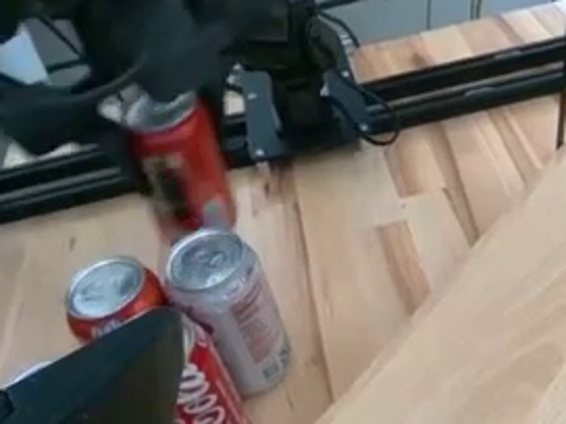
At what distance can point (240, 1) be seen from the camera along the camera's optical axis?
0.45 m

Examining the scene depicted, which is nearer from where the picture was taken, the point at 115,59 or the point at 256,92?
the point at 115,59

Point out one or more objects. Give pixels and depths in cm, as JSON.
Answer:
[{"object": "held can", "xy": [171, 165], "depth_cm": 46.9}]

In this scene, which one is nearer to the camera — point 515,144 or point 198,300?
point 198,300

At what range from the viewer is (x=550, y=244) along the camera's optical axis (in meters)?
0.49

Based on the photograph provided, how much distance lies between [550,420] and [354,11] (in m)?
2.41

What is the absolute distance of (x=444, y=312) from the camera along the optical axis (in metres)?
0.47

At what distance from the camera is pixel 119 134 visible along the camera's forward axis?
438 mm

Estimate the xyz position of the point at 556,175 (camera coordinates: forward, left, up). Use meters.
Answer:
(0.540, -0.224, 0.030)

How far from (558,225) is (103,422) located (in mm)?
482

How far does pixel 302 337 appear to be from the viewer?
536mm

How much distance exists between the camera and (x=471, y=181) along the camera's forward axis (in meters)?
0.62

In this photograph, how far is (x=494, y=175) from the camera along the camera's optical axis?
61.9 centimetres

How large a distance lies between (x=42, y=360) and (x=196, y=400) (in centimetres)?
22.8

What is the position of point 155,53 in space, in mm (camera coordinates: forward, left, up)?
(403, 74, 93)

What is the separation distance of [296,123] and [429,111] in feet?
0.46

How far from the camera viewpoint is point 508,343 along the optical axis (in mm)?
439

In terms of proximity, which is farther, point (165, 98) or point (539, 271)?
point (539, 271)
